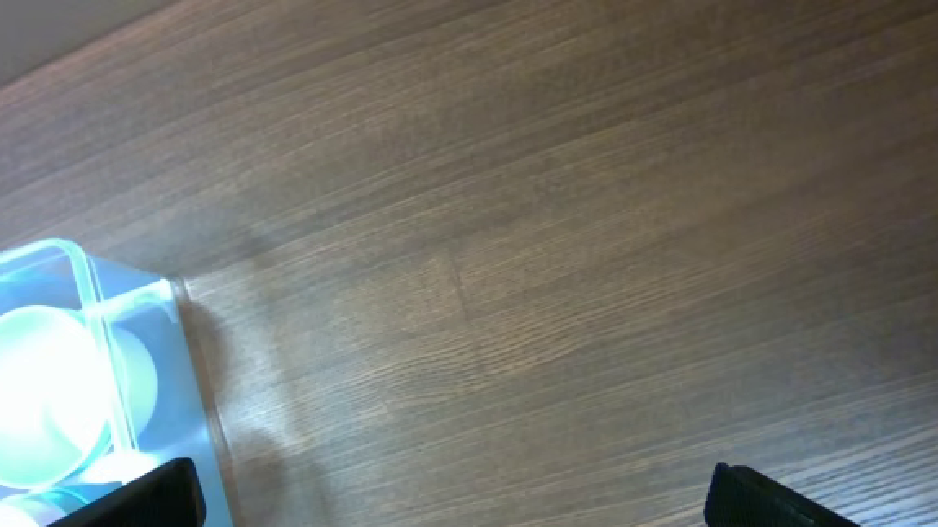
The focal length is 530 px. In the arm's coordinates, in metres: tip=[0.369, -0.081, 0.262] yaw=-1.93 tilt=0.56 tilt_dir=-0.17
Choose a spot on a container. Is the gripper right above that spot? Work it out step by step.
Container: pixel (79, 410)
Spot straight below the gripper: (516, 387)
Error right in the picture ≈ -0.324 m
Error up in the picture ≈ -0.020 m
Picture right, in the arm's axes = (cos(yaw), sin(yaw)) = (cos(-1.93), sin(-1.93)) = (-0.352, -0.936)
Picture up, in the arm's axes = (-sin(yaw), cos(yaw)) = (0.936, -0.352)
Move = error right × picture right + error up × picture up = -0.324 × (-0.352, -0.936) + (-0.020) × (0.936, -0.352) = (0.095, 0.310) m
Goal = tip + move = (0.369, -0.081) + (0.095, 0.310) = (0.464, 0.229) m
Length of the move = √(0.095² + 0.310²) = 0.324 m
Lined up (within 0.02 m)? 0.324 ≥ 0.02, so no
